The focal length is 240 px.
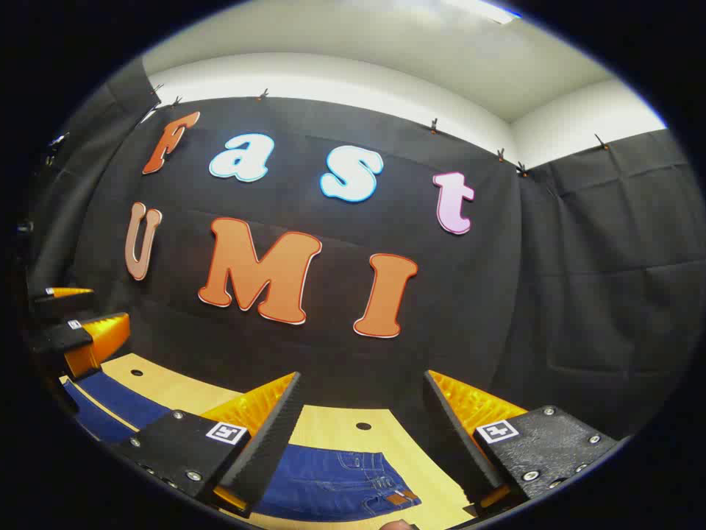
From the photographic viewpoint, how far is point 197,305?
2.111 ft

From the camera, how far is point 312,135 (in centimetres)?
73.7

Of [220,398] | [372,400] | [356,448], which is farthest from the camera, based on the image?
[372,400]

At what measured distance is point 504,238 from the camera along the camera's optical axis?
0.875m

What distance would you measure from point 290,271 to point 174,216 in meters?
0.469

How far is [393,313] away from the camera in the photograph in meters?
0.775

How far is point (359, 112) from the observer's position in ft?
2.605

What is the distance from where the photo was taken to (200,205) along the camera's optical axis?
0.634 meters

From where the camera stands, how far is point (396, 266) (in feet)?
2.523

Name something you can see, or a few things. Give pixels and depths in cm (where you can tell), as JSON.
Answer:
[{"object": "table", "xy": [396, 441], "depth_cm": 56.1}, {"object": "black cloth wall", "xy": [586, 294]}]

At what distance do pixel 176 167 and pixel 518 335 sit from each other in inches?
60.91

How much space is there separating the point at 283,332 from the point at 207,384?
0.441 m

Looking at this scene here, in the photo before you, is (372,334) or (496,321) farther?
(496,321)

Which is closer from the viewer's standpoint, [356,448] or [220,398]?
[356,448]

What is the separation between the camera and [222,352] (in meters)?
0.670

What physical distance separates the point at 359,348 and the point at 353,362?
66 mm

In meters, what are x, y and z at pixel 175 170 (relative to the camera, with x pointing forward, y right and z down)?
(0.602, -0.639, -0.388)

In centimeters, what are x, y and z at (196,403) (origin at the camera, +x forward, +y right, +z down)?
(52.1, -52.4, 51.0)
